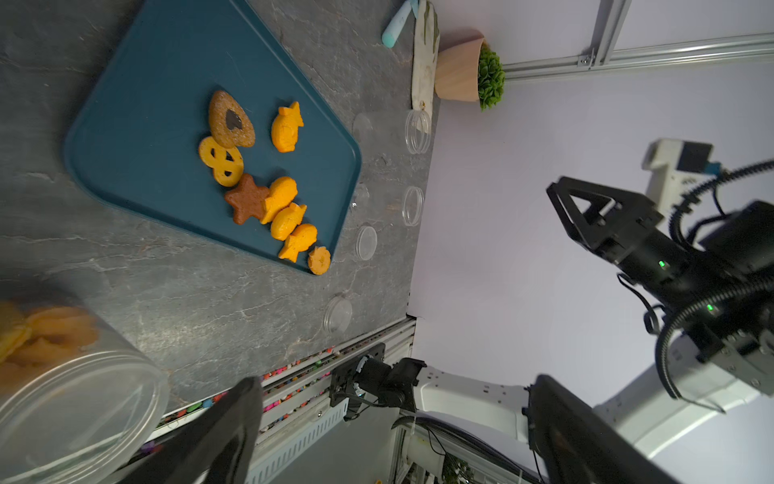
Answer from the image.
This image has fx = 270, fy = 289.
**Question:** How far should the end effector advance along its axis to be level with the round cookie at column 232, row 130? [centimetres]
**Answer:** 22.1 centimeters

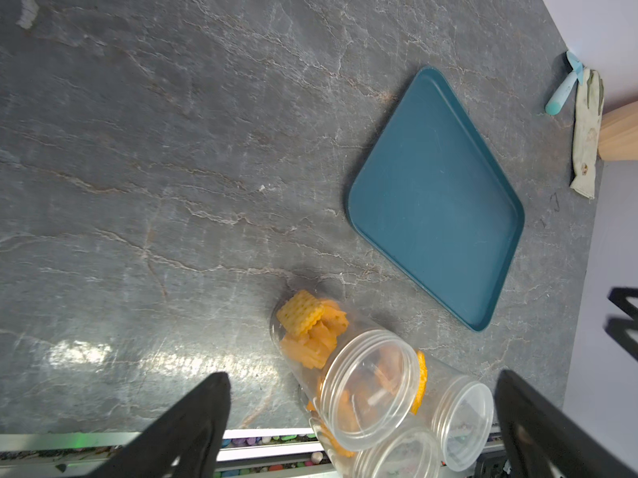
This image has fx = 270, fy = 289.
**Question:** How far should the end effector advance along its axis to be level with the blue tray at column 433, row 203? [centimetres]
**Answer:** 26.2 centimeters

